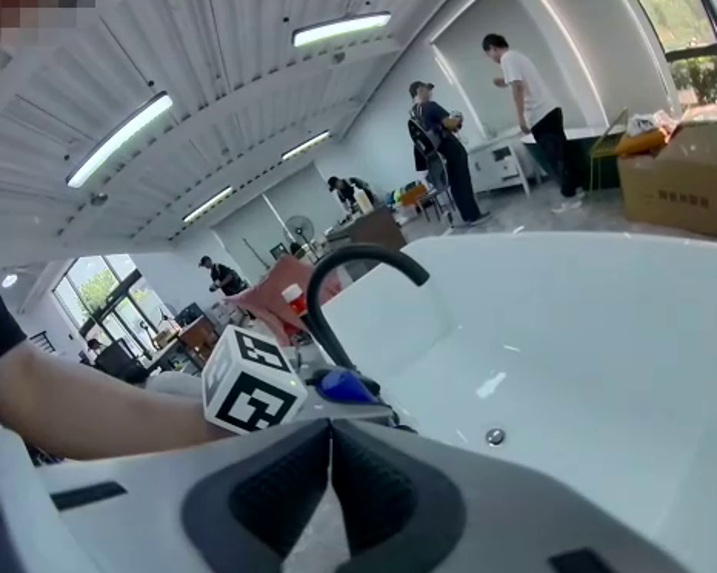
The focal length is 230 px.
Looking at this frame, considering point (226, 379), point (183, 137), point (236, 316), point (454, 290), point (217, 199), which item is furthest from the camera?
point (236, 316)

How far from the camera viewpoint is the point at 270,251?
15.884ft

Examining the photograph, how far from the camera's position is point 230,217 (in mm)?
4471

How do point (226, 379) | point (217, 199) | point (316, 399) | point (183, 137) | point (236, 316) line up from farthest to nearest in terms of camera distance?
point (236, 316) → point (217, 199) → point (183, 137) → point (316, 399) → point (226, 379)

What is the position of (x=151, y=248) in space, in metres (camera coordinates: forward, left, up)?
(3.624, 4.147, 0.839)

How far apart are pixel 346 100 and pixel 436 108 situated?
10.008ft

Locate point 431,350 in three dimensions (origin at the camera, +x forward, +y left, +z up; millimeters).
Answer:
(1117, -371, -317)

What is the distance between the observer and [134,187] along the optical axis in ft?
7.243

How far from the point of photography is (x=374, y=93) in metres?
4.046

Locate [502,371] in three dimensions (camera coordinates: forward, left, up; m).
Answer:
(0.814, -0.577, -0.329)

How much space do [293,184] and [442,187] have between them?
3480 mm

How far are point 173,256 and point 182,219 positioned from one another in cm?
98.1

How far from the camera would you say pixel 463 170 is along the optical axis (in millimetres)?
2396

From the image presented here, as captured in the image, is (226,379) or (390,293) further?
(390,293)

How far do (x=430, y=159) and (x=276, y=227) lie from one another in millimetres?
3517

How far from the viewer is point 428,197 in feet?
12.643

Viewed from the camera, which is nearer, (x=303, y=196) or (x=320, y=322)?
(x=320, y=322)

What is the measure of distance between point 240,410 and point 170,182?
426.8 cm

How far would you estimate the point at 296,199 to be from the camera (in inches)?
193.57

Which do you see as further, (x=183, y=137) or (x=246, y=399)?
(x=183, y=137)

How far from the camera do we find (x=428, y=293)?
114.0cm

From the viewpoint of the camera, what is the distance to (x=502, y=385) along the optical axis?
76.6cm

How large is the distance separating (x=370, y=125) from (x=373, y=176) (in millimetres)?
1252
